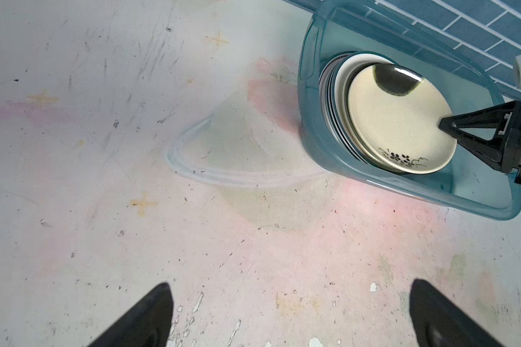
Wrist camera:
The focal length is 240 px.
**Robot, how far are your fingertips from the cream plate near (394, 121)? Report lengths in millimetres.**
280 mm

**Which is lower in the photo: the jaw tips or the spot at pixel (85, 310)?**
the spot at pixel (85, 310)

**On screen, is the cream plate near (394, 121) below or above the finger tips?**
above

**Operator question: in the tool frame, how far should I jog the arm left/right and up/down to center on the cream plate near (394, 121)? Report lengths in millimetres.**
138 mm right, 30 mm down

